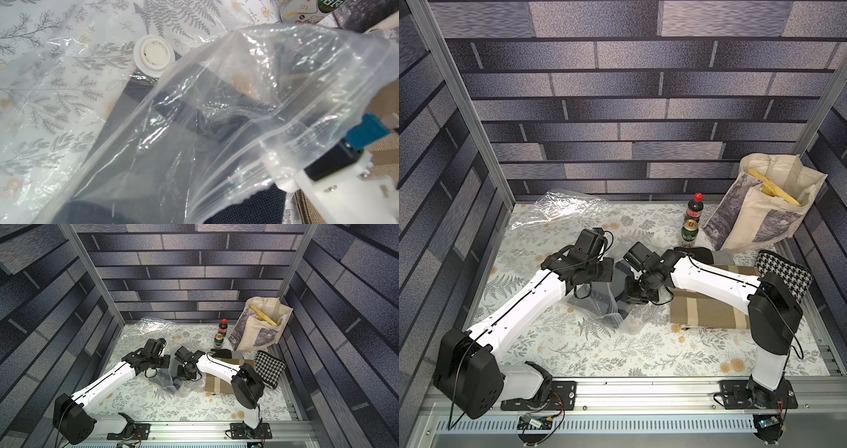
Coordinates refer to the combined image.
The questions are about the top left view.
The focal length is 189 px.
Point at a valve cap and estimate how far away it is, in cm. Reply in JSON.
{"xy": [153, 55], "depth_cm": 27.2}
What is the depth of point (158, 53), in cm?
27.5
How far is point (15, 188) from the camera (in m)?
0.214
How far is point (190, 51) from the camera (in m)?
0.291
